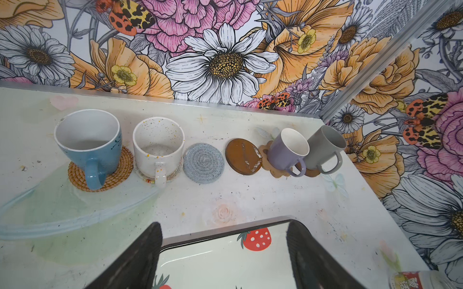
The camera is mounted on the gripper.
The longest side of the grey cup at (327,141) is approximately 13 cm.
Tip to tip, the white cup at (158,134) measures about 13 cm.
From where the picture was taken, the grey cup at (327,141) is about 44 cm away.
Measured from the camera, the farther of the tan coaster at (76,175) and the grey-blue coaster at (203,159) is the grey-blue coaster.
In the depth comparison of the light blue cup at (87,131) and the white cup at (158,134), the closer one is the light blue cup.
